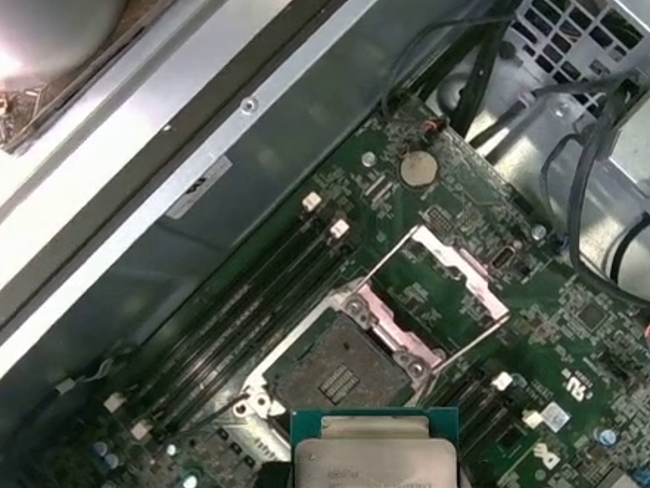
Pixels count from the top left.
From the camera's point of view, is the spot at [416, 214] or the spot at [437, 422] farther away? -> The spot at [416, 214]
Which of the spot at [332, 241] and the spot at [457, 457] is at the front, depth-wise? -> The spot at [457, 457]
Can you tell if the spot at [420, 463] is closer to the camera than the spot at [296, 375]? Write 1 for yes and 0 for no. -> 1
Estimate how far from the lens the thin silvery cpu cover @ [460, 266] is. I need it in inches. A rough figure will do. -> 12 inches
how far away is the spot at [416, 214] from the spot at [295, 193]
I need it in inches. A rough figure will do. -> 3 inches
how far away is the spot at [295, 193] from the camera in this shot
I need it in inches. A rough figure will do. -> 13 inches
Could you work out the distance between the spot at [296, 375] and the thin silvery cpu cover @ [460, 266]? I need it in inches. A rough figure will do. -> 4 inches
